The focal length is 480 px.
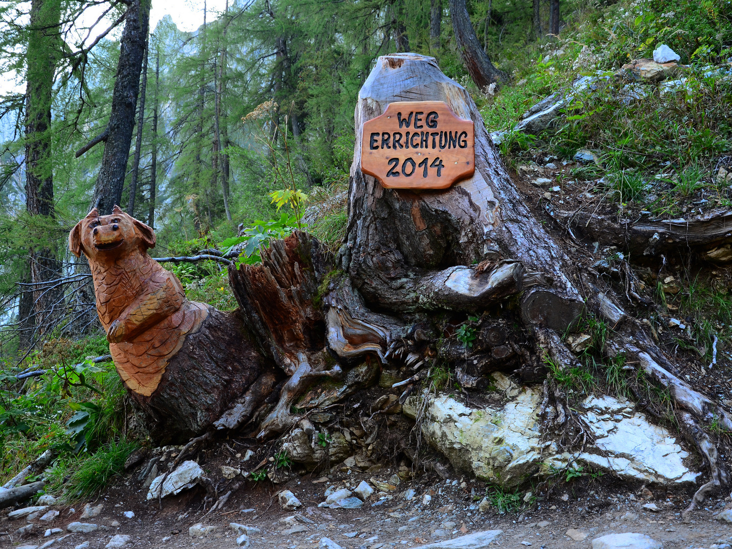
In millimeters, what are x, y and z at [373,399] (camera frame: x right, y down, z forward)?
(55, 909, 3480)

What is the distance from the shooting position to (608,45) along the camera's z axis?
256 inches

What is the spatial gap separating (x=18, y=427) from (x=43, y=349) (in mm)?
750

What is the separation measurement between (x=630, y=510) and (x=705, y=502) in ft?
1.15

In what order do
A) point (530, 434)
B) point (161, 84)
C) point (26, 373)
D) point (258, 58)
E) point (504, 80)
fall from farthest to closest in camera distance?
point (161, 84), point (258, 58), point (504, 80), point (26, 373), point (530, 434)

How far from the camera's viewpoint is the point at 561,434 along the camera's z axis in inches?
106

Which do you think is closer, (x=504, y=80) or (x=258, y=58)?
(x=504, y=80)

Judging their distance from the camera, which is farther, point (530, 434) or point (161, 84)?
point (161, 84)

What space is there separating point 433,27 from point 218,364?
10.1m

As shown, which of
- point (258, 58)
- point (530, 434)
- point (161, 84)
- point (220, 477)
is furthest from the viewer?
point (161, 84)

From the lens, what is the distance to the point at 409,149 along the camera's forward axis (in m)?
3.73

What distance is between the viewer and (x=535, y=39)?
38.4ft

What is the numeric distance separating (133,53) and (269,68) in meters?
7.09

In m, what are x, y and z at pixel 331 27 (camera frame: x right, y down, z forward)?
(-0.84, -5.99, 11.59)

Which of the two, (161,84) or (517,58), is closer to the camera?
(517,58)

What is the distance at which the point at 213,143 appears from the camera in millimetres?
14863

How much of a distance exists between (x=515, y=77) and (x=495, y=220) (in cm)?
650

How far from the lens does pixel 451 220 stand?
361cm

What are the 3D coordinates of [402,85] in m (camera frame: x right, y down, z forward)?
(0.31, -1.61, 4.06)

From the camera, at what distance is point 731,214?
3.55 meters

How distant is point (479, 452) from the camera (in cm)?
278

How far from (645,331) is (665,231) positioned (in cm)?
92

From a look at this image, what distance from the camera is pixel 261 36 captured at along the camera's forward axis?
44.4 ft
